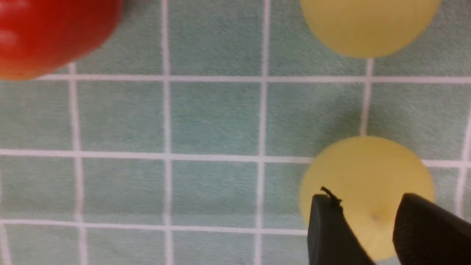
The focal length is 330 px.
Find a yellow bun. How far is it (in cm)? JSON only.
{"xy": [365, 28], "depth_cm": 12.2}
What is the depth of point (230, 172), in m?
0.17
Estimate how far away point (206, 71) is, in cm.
16.0
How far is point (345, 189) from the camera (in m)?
0.13
